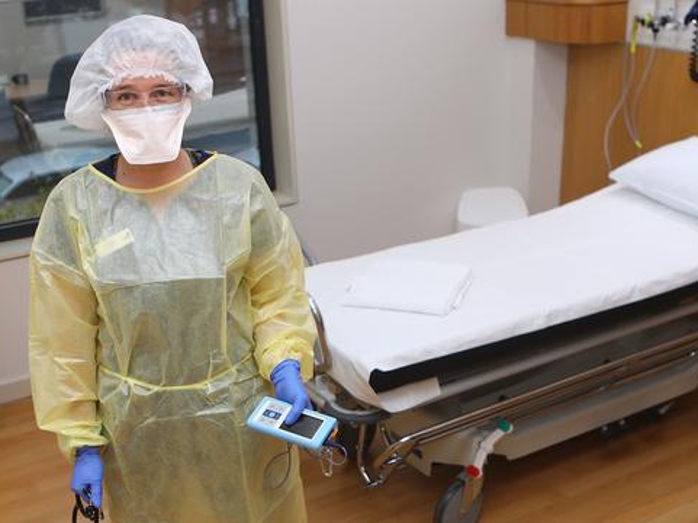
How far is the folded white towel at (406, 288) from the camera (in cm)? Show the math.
Endpoints: (352, 280), (464, 291)
True size: about 31.7 cm
Apparent size = sqrt((464 - 352)^2 + (291 - 280)^2) = 113 px
Focal length: about 970 px
Distance = focal length * true size / apparent size = 970 * 31.7 / 113 = 272.1 cm
